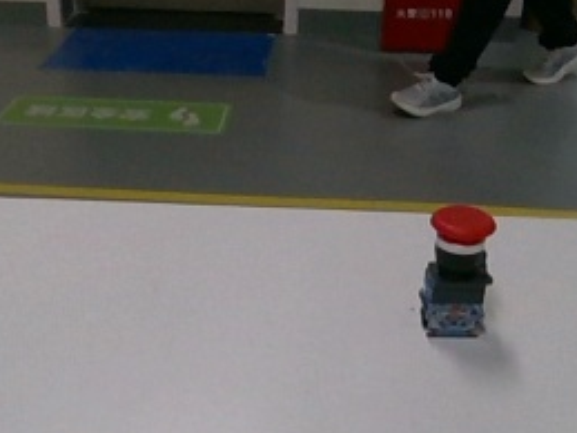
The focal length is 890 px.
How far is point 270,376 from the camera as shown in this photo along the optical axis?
49.8cm

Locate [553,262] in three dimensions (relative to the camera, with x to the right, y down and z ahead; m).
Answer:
(0.184, 0.033, 0.628)

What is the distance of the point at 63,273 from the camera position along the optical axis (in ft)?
1.95

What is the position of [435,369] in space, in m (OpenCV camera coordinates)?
(0.084, 0.088, 0.510)

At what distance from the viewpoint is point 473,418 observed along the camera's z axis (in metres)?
0.47

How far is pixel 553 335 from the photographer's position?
546 millimetres

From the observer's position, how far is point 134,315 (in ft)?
1.81

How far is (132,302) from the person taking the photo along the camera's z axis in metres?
0.56

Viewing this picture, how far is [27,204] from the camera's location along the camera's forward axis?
0.68 m

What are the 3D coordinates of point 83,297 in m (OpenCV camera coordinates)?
(-0.133, 0.053, 0.568)

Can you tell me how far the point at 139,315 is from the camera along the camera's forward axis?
0.55 meters

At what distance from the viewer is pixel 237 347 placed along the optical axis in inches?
20.64
